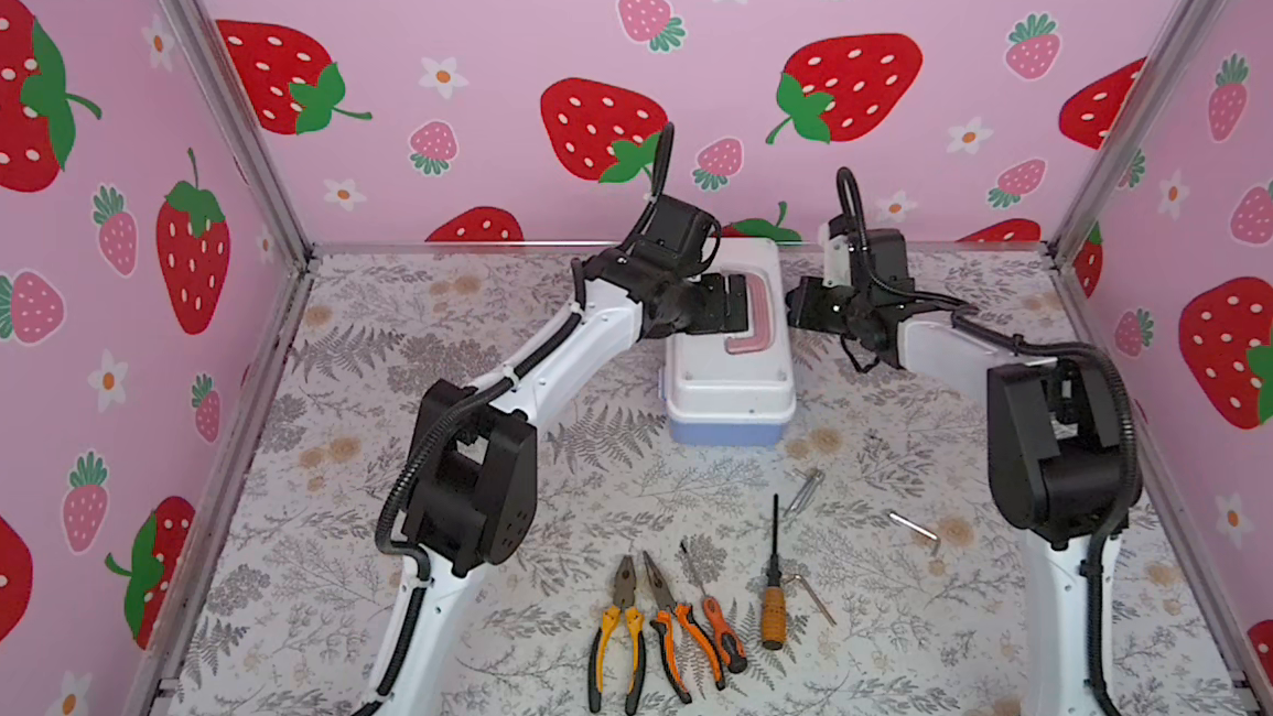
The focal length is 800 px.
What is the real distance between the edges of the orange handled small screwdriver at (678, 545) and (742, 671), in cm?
15.2
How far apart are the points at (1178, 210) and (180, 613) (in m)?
1.312
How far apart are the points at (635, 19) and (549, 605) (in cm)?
70.5
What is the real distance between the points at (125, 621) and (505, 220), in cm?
70.2
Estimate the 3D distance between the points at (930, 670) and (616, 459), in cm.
42.0
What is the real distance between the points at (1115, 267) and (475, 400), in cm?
104.2
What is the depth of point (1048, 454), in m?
0.610
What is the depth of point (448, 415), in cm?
60.0
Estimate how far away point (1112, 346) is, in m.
1.170
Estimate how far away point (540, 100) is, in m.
1.091
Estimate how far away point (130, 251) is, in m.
0.873
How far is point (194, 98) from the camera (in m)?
1.016
